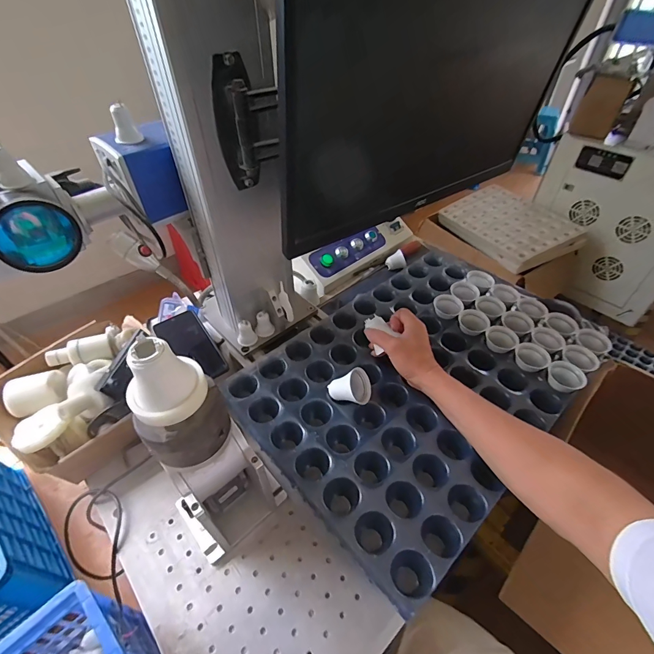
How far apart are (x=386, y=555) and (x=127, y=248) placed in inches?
18.30

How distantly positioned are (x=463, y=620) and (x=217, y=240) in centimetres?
65.0

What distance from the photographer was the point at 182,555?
452 millimetres

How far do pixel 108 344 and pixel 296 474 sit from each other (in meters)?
0.396

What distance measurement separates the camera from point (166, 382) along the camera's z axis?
0.940 ft

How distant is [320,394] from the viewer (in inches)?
21.54

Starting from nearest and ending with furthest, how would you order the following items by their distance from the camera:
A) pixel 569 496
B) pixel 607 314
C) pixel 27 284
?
1. pixel 569 496
2. pixel 27 284
3. pixel 607 314

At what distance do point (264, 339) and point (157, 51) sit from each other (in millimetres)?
413

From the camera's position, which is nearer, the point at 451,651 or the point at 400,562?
the point at 400,562

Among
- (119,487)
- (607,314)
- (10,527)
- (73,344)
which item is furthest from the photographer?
(607,314)

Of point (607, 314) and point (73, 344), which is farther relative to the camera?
point (607, 314)

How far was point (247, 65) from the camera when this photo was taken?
1.362ft

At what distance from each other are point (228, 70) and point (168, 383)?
345 millimetres

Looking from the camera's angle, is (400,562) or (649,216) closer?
(400,562)

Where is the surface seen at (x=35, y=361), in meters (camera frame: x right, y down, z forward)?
(-0.473, 0.056, 0.585)

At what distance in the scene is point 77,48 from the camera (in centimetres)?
104.8

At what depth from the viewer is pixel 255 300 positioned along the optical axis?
0.639 metres

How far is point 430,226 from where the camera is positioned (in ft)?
6.322

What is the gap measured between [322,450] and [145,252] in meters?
0.340

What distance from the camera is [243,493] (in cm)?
47.2

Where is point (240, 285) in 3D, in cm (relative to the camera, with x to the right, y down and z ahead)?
(-13.8, -6.7, 57.7)

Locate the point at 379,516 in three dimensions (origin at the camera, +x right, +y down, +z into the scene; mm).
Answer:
(62, 224, 426)

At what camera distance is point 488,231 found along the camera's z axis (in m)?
1.739
